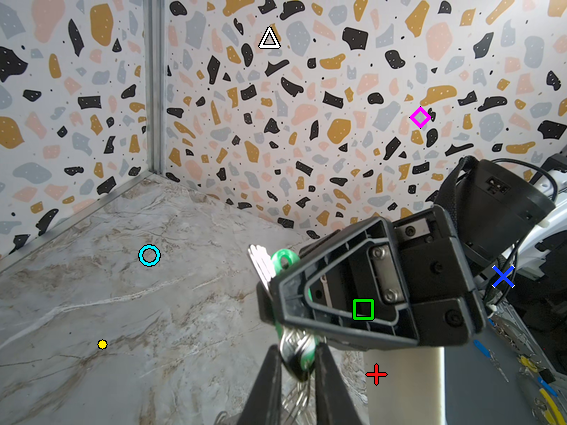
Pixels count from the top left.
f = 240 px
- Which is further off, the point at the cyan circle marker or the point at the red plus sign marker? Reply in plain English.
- That would be the point at the cyan circle marker.
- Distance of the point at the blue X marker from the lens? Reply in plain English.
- Roughly 8.5 inches from the viewpoint.
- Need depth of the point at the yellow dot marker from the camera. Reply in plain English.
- Approximately 14.7 inches.
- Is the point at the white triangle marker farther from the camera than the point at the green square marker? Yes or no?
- yes
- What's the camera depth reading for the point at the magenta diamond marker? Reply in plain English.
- Roughly 23.0 inches.
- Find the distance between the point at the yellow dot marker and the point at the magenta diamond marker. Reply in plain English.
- approx 30.5 inches
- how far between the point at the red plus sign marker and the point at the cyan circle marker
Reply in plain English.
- Roughly 20.1 inches.
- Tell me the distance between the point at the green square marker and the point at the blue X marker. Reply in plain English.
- Best guess: 7.7 inches.
